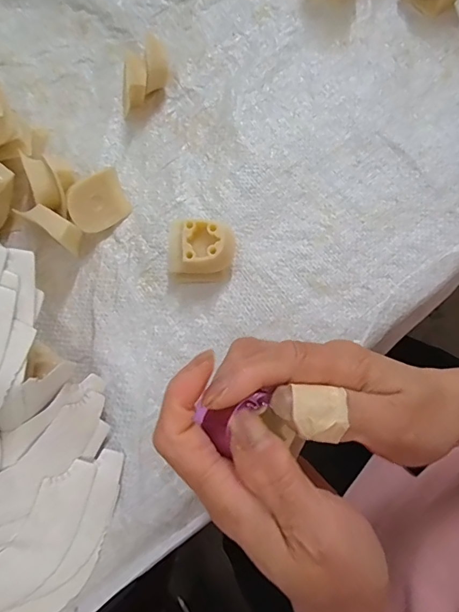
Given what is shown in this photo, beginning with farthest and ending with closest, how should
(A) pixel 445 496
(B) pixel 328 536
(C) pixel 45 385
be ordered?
(A) pixel 445 496 → (C) pixel 45 385 → (B) pixel 328 536

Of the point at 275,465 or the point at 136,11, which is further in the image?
the point at 136,11

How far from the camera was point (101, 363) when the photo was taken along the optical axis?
30.2 centimetres

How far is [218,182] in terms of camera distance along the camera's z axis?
336mm

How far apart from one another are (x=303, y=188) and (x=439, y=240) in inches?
4.39

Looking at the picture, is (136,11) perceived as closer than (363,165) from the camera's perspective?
No

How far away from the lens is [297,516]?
0.529 ft

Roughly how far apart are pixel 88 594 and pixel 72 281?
8.00 inches

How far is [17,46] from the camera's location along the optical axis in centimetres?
37.7

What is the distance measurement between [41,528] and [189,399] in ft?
0.527

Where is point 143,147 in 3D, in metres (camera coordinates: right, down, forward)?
(-0.070, -0.131, 0.347)

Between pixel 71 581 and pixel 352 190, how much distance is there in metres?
0.327

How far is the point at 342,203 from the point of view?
0.328 meters

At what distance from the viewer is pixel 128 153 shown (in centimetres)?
34.6

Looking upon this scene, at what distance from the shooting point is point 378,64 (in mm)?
356

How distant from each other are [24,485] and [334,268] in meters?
0.245

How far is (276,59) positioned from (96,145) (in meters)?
0.173

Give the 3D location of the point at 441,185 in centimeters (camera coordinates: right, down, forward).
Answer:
(16.8, -9.6, 32.7)

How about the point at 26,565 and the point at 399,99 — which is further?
the point at 399,99

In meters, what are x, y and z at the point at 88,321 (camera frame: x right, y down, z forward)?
(-0.101, 0.011, 0.312)

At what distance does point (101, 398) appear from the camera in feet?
0.929

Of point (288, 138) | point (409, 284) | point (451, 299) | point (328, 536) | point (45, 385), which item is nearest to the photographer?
point (328, 536)

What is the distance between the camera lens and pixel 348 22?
1.215 feet
